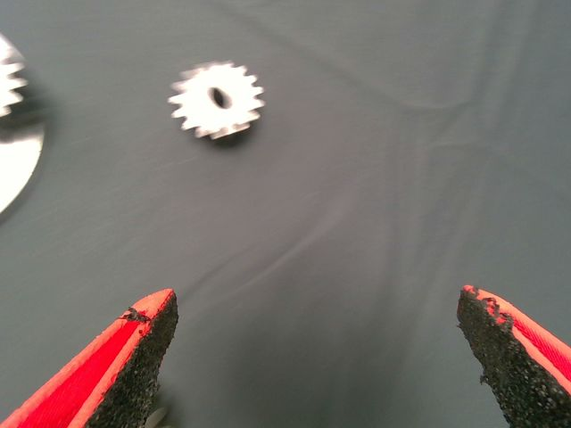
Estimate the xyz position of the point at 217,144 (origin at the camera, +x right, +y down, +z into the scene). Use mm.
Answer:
(-46, -40, 213)

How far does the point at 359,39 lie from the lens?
0.795ft

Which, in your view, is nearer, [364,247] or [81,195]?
[81,195]

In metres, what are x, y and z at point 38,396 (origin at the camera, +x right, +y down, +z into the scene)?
(-0.045, 0.034, 0.061)

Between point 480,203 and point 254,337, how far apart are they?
202 millimetres

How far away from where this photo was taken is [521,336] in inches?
2.92

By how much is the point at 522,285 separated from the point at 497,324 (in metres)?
0.240

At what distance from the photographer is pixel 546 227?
290mm

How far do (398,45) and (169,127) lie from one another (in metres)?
0.177

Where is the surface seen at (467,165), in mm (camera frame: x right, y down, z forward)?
(141, -35, 272)

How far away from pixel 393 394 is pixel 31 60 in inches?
11.67

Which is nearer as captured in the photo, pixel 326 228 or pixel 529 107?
pixel 326 228

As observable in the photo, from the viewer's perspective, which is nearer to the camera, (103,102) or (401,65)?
(103,102)

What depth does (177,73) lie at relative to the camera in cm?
20.6

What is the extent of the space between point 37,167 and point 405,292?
0.240 m

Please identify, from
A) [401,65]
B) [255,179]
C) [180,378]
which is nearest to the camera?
[180,378]

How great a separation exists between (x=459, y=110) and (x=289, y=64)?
0.480 feet

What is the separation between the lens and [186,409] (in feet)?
0.608

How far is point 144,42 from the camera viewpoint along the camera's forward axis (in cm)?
20.3

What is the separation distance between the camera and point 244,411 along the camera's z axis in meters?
0.193

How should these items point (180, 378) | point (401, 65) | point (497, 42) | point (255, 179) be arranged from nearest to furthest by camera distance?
1. point (180, 378)
2. point (255, 179)
3. point (401, 65)
4. point (497, 42)

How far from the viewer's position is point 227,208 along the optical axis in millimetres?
212

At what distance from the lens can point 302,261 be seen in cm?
22.0
